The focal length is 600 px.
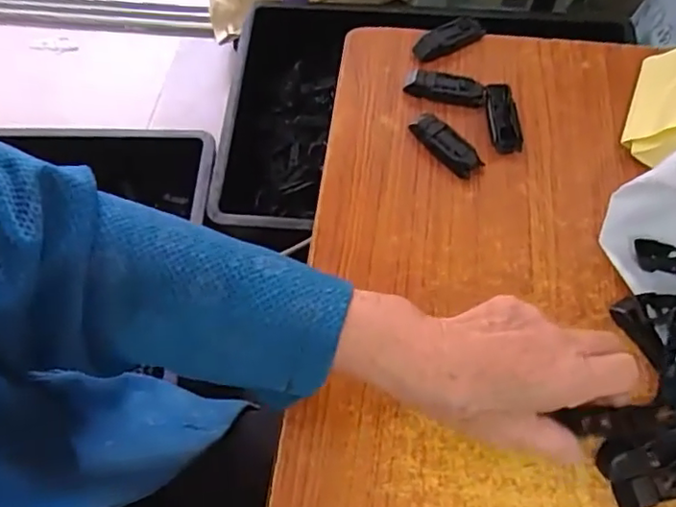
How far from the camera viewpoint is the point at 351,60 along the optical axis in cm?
50.2

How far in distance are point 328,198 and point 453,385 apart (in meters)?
0.194

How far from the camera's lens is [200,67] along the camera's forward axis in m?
1.386

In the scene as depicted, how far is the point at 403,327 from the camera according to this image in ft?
1.044

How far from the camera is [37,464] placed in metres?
0.337

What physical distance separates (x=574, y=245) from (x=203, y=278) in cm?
25.9

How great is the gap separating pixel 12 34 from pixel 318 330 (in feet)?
4.737

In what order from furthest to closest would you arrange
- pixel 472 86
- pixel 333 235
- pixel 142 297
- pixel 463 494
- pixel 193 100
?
pixel 193 100, pixel 472 86, pixel 333 235, pixel 463 494, pixel 142 297

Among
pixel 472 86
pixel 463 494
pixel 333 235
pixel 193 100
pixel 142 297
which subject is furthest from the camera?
pixel 193 100

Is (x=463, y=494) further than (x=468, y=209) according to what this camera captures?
No

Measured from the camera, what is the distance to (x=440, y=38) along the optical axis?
499mm

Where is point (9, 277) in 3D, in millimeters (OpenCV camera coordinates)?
(-145, 11, 279)

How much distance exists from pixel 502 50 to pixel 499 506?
366 mm

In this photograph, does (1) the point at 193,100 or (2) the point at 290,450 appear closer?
(2) the point at 290,450

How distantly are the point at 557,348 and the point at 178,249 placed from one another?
20.8 cm

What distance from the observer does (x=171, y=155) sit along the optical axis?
0.864 metres

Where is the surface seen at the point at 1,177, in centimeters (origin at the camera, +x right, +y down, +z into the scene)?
(-15.0, -3.4, 28.3)

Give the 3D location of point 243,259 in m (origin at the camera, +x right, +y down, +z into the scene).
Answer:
(-0.049, 0.003, 0.321)

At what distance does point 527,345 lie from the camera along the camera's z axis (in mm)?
312

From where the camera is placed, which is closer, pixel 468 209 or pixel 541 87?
pixel 468 209

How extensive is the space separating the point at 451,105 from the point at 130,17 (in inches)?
45.82

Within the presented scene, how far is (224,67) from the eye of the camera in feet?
4.498

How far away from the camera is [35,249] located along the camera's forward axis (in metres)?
0.284
